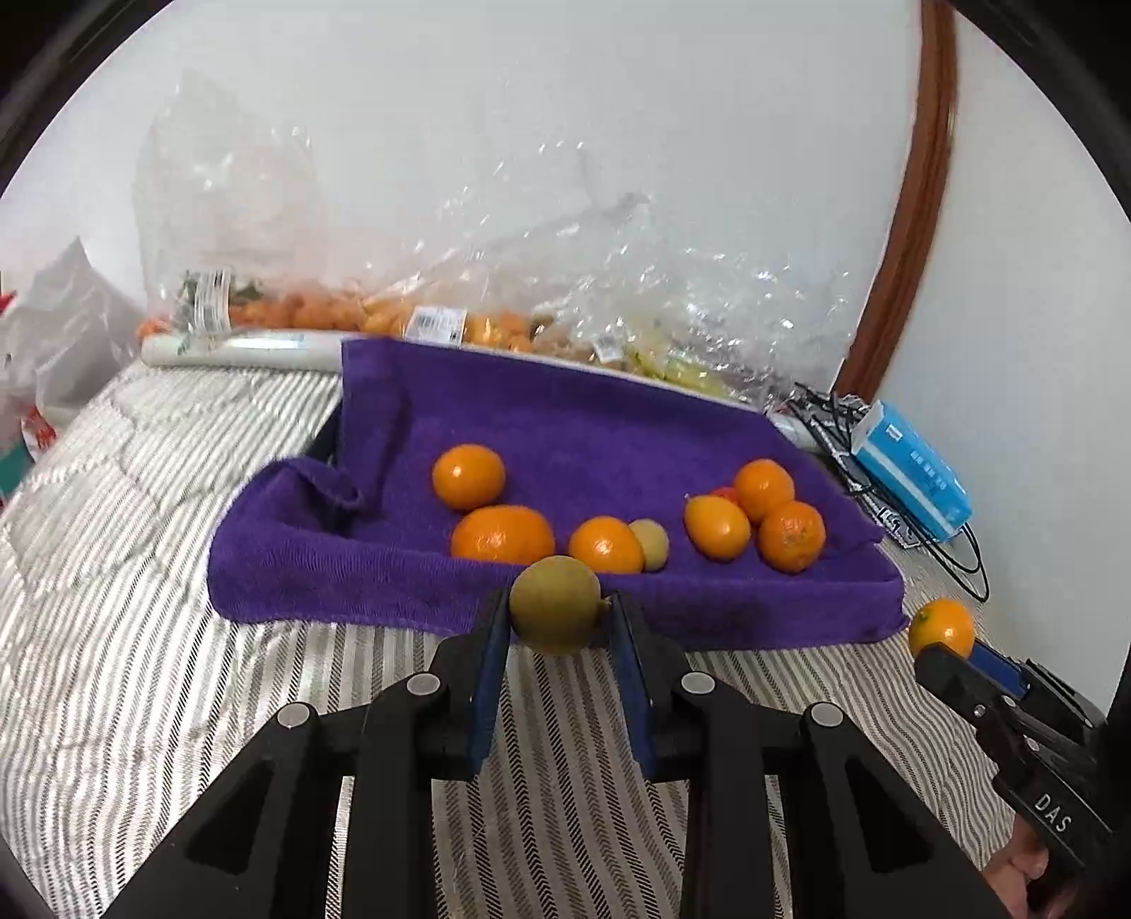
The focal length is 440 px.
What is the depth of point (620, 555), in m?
0.182
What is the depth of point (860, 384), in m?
0.590
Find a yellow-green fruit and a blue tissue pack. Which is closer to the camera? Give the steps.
Yellow-green fruit: pixel (555, 598), depth ≈ 11.0 cm
Blue tissue pack: pixel (889, 448), depth ≈ 34.2 cm
Depths: 11.0 < 34.2
Answer: yellow-green fruit
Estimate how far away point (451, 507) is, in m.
0.206
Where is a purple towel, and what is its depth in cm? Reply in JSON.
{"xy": [548, 419], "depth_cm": 30.8}
